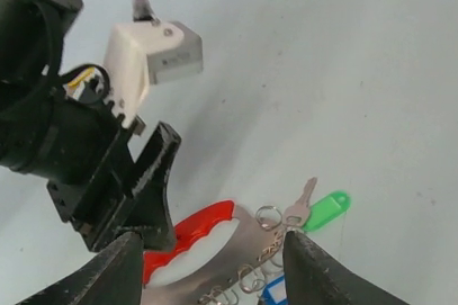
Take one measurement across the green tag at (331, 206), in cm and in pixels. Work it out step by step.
True span ≈ 4.3 cm
Edge pixels: (305, 223), (348, 196)
Span in pixels = sqrt((348 - 305)^2 + (223 - 196)^2) = 51 px
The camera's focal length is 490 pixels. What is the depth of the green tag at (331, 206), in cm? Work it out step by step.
Distance = focal length * true span / span in pixels = 490 * 4.3 / 51 = 41.3 cm
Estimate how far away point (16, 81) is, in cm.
26.9
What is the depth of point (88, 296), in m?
0.092
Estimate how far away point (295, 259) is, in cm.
12.8
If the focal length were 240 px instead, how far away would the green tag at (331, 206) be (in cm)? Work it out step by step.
Distance = focal length * true span / span in pixels = 240 * 4.3 / 51 = 20.2 cm
